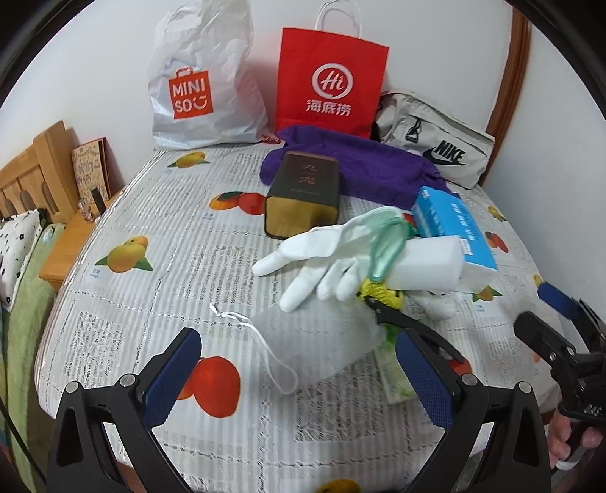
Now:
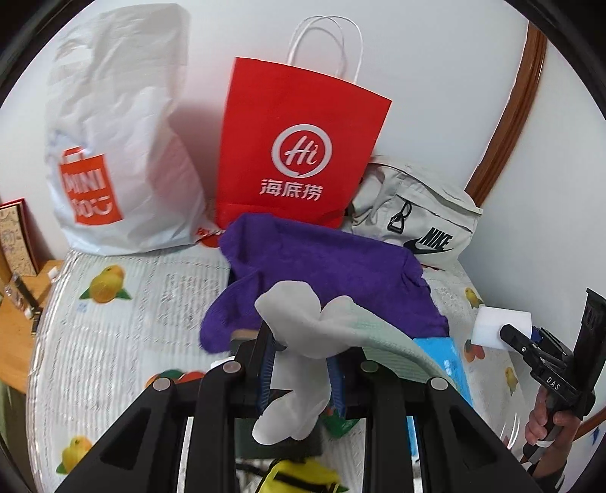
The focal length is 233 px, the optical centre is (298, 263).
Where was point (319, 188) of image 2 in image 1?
[348, 106]
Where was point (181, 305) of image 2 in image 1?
[248, 166]
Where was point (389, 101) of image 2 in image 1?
[387, 48]
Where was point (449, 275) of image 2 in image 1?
[473, 194]
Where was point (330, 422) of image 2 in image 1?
hidden
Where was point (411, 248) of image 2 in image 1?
[429, 157]
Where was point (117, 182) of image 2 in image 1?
[213, 87]
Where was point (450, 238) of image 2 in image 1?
[463, 153]
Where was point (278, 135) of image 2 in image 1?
[315, 71]
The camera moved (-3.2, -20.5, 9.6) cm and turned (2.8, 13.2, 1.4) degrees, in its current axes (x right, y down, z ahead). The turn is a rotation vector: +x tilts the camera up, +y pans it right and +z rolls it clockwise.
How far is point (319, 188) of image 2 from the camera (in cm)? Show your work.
In image 1: (348, 106)
Lens distortion: too large to triangulate
Estimated depth ≈ 35.4 cm
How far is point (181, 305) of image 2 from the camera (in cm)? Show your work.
In image 1: (248, 166)
Lens distortion: too large to triangulate
Estimated depth ≈ 26.5 cm
